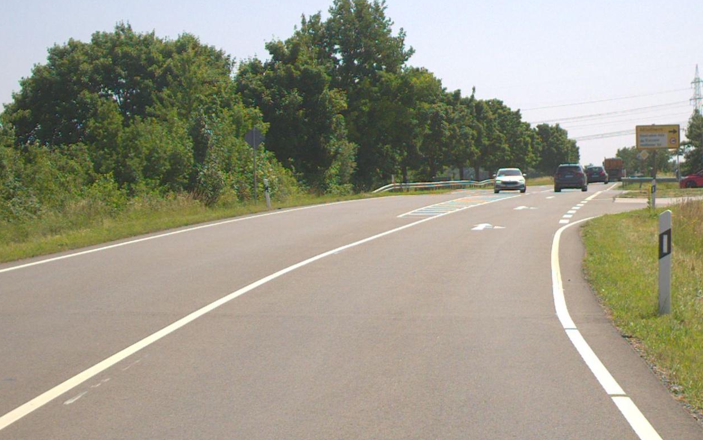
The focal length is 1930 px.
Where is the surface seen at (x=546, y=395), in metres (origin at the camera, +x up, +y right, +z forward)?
(-1.16, 1.30, 12.88)

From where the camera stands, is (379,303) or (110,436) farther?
(379,303)

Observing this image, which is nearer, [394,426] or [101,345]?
[394,426]

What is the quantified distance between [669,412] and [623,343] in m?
4.65

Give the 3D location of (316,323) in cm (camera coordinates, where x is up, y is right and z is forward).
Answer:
(-98, -33, 1852)

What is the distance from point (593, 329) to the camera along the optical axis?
58.7 ft

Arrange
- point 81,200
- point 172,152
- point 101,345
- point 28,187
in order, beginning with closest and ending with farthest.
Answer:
point 101,345 < point 28,187 < point 81,200 < point 172,152

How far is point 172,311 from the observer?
778 inches

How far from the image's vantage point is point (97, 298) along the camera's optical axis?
70.6 feet

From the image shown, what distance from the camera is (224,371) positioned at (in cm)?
1426

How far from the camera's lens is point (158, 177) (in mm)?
65365

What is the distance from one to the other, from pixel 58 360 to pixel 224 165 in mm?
58340

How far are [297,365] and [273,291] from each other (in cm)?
844

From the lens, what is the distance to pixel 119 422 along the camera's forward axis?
450 inches

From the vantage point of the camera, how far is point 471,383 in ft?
44.3

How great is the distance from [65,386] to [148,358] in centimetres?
183

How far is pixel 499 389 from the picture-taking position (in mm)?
13113

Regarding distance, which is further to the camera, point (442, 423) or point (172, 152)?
point (172, 152)

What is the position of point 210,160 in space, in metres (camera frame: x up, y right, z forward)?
(2.16, -5.08, 70.06)

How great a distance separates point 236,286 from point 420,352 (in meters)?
8.50

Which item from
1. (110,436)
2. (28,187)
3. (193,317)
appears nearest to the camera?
(110,436)

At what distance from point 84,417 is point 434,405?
2222mm

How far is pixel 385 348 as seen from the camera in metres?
16.0
